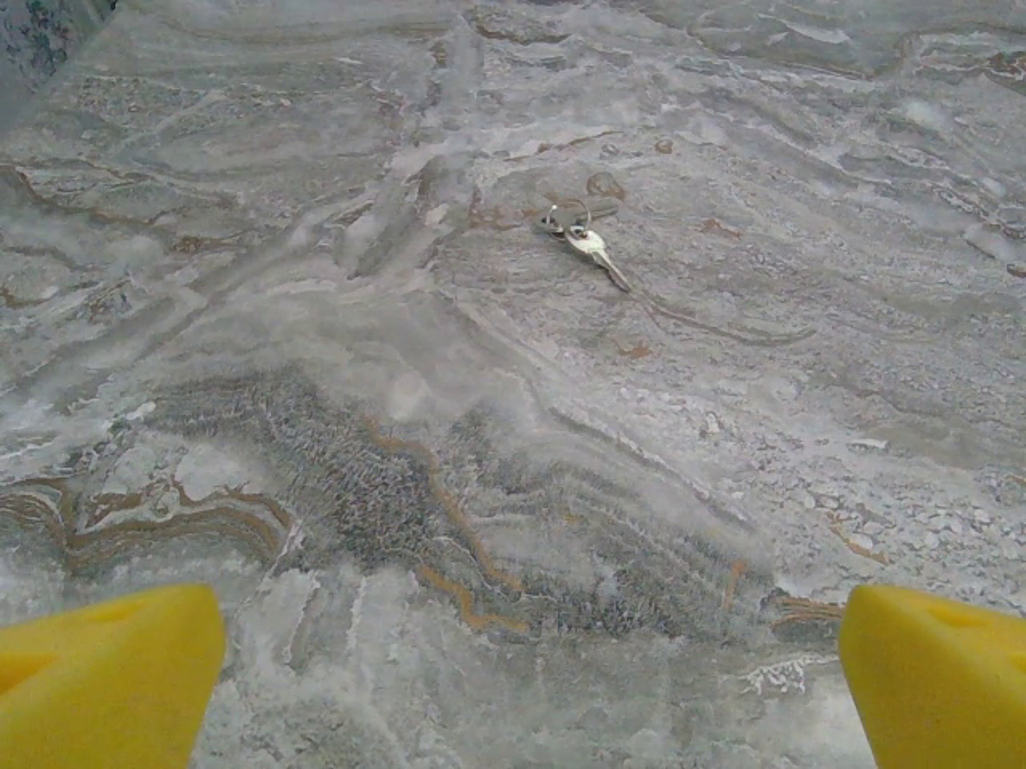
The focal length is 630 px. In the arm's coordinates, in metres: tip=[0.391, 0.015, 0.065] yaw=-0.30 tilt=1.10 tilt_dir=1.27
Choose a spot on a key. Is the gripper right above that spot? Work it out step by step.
Key: pixel (592, 247)
Going straight down, the gripper lands at: (529, 692)
Error right in the image ≈ 0.021 m
Error up in the image ≈ 0.133 m
Image right, in the arm's axes = (cos(yaw), sin(yaw)) = (cos(-0.30), sin(-0.30)) = (0.955, -0.296)
Image up, in the arm's axes = (-sin(yaw), cos(yaw)) = (0.296, 0.955)
Move = error right × image right + error up × image up = 0.021 × (0.955, -0.296) + 0.133 × (0.296, 0.955) = (0.059, 0.121) m
New position = tip + move = (0.391, 0.015) + (0.059, 0.121) = (0.450, 0.136) m
Distance to move = √(0.059² + 0.121²) = 0.135 m
Lined up (within 0.02 m)? 0.135 ≥ 0.02, so no
